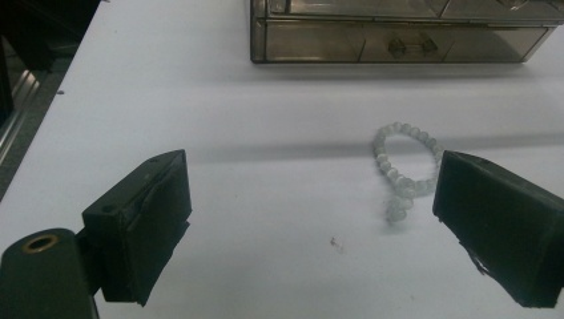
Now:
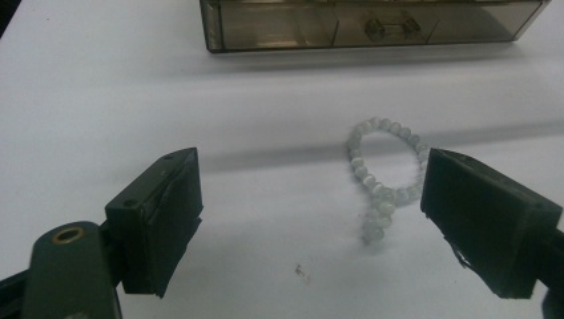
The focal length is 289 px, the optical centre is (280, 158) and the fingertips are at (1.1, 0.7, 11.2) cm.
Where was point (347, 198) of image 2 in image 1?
[373, 187]
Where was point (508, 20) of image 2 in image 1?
[518, 43]
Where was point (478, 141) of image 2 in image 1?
[488, 147]
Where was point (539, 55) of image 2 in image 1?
[547, 75]
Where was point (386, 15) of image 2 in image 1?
[407, 36]
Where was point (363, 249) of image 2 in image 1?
[388, 228]
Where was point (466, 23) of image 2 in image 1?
[479, 45]
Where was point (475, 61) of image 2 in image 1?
[487, 79]
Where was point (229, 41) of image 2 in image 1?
[270, 54]
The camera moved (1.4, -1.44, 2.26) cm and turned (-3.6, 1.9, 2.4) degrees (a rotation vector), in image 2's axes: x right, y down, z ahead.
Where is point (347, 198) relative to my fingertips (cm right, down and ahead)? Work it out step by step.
Match in image 1: (373, 187)
Lens distortion: small
With the camera's turn undone = (373, 187) rotated by (3.6, -1.9, -2.4) degrees = (363, 165)
Parallax in y = 165 − 198 = -33 px
Pixels from centre = 165 − 158 = 7 px
Depth = (focal length × move down − pixels from centre × move ahead) / parallax = (289 × (-1.44) − 7 × 2.26) / (-33) = (-416.16 − 15.82) / (-33) = -431.98 / (-33) = 13.1 cm
Right of the camera = (x − centre x) × depth / focal length = (347 − 280) × 13.1 / 289 = 3.0 cm
Down from the camera = (y − centre y) × depth / focal length = (198 − 158) × 13.1 / 289 = 1.8 cm
From the fingertips = (right, down, depth) − fingertips = (3.0, 1.8, 13.1) − (1.1, 0.7, 11.2) = (1.9, 1.1, 1.9) cm
Between the fingers? maybe
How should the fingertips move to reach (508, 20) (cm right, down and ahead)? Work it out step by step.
Match in image 1: (518, 43)
Lens distortion: small
With the camera's turn undone = (518, 43) rotated by (3.6, -1.9, -2.4) degrees = (503, 15)
Parallax in x = 503 − 508 = -5 px, too small to triangulate
Depth ≈ 20.5 cm
Right of the camera ≈ 16.4 cm
Down from the camera ≈ -9.9 cm
From the fingertips = (right, down, depth) − fingertips = (16.4, -9.9, 20.5) − (1.1, 0.7, 11.2) = (15.3, -10.6, 9.3) cm
Between the fingers? no
